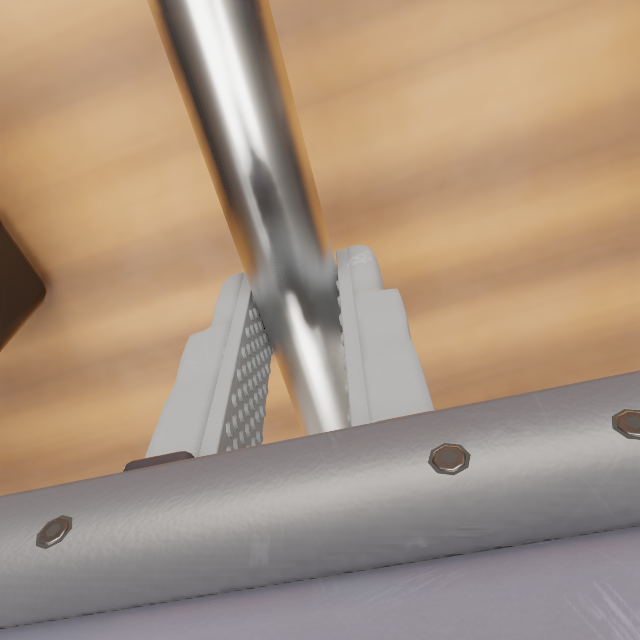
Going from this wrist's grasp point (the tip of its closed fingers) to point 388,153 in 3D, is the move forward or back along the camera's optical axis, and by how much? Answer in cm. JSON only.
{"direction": "forward", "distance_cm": 2.7}

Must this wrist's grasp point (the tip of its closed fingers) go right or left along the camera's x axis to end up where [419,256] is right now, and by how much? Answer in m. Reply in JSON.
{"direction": "right", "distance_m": 0.043}

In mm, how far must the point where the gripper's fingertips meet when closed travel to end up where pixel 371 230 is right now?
54

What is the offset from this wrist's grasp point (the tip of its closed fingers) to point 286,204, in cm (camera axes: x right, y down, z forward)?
(-0.3, -1.7, -3.7)

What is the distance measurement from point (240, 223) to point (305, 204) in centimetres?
1.6

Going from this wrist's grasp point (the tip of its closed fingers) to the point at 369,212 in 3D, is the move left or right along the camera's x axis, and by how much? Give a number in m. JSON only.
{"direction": "right", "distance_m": 0.023}

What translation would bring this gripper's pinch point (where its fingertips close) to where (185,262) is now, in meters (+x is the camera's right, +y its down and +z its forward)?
(-0.048, -0.013, 0.048)

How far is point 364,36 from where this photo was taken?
16.3 centimetres

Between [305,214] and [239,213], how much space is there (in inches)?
0.60

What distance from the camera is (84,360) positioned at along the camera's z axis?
228mm

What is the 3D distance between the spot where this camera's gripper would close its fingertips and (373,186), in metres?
0.056

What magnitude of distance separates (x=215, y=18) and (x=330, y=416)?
10.3 centimetres

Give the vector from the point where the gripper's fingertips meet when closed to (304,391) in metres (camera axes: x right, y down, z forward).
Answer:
(0.000, 0.030, -0.007)

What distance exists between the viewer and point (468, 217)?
0.195 meters

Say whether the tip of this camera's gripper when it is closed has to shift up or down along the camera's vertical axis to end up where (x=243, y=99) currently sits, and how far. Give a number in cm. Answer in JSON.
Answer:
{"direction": "up", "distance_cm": 3.6}

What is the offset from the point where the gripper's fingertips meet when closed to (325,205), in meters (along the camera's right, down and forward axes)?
(0.007, -0.033, 0.036)

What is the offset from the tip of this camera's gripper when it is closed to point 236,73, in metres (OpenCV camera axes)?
(-0.012, -0.040, -0.052)

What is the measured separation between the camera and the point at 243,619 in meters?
0.050

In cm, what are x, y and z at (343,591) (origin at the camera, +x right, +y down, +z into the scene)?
(0.2, 2.6, 5.0)

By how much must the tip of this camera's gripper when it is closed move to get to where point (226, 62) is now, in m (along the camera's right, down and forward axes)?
(-0.014, -0.041, -0.053)
